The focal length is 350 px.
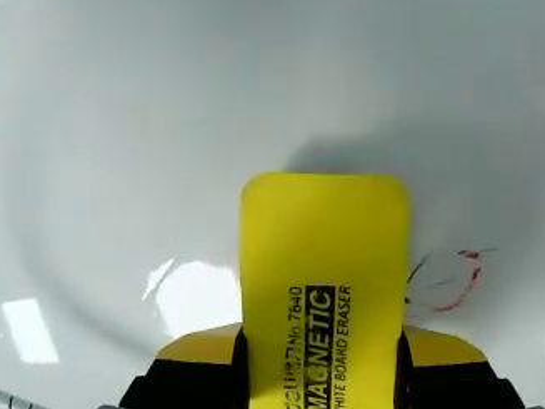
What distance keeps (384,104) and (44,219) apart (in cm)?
16.8

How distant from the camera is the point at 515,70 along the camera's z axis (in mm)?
113

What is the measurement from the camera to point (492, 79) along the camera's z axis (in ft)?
0.38

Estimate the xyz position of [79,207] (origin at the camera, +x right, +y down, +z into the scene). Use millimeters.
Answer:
(-91, 3, 147)

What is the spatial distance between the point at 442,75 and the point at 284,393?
0.410 feet

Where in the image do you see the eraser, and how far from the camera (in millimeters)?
(324, 304), 89 millimeters

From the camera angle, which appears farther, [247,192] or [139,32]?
[139,32]

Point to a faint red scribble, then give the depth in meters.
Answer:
(452, 279), 0.123 meters

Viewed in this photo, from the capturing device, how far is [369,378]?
8.7 centimetres

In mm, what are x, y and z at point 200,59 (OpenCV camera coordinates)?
(-31, -59, 134)

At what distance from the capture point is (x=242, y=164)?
0.13m

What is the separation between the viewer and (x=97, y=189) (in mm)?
145

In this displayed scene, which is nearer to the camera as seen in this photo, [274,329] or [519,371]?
[274,329]

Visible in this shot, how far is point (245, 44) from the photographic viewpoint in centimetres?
13.1

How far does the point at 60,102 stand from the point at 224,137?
0.09 metres

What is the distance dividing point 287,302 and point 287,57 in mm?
91

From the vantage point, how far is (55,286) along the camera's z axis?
15.2 cm

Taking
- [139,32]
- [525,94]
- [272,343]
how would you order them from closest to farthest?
1. [272,343]
2. [525,94]
3. [139,32]

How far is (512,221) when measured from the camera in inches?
4.61
